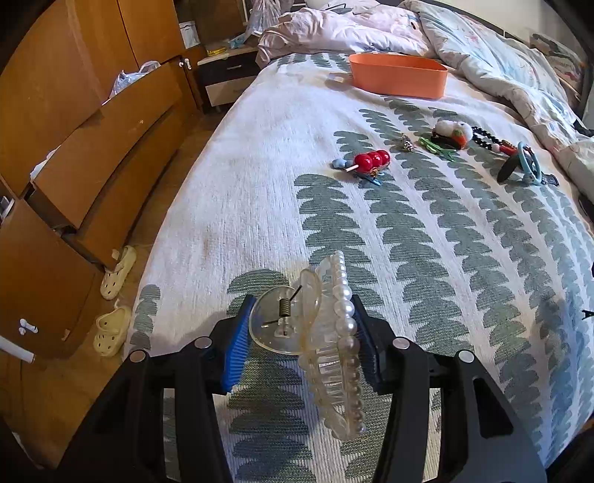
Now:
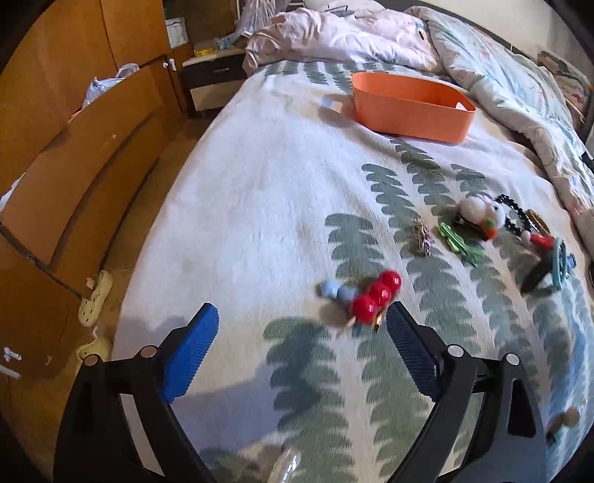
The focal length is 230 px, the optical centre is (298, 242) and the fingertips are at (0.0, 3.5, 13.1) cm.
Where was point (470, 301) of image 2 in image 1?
[450, 178]
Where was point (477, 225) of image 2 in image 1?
[449, 137]
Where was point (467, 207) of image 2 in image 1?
[440, 126]
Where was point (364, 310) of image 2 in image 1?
[364, 163]
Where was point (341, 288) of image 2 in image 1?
[347, 162]
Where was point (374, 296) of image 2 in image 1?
[371, 156]
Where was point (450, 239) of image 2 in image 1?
[428, 145]
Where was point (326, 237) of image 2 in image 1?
[335, 141]
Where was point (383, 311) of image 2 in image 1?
[378, 168]
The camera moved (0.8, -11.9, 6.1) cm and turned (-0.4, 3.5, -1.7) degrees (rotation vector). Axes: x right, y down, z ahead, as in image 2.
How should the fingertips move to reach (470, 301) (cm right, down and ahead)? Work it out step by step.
In image 1: (450, 178)
Lens distortion: too large to triangulate
Depth ≈ 15.5 cm
Right of the camera ≈ 15.1 cm
Down from the camera ≈ 5.2 cm
Offset = (right, down, depth) - fingertips = (15.1, 5.2, 15.5) - (0.0, 3.5, 13.1) = (15.1, 1.7, 2.4) cm
Between the fingers? no
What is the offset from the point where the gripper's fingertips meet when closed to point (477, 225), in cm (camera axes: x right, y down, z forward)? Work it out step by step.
In image 1: (449, 137)
Lens distortion: too large to triangulate
Depth ≈ 18.4 cm
Right of the camera ≈ 18.5 cm
Down from the camera ≈ -1.7 cm
Offset = (right, down, depth) - fingertips = (18.5, -1.7, 18.4) - (0.0, 3.5, 13.1) = (18.5, -5.2, 5.3) cm
Between the fingers? no
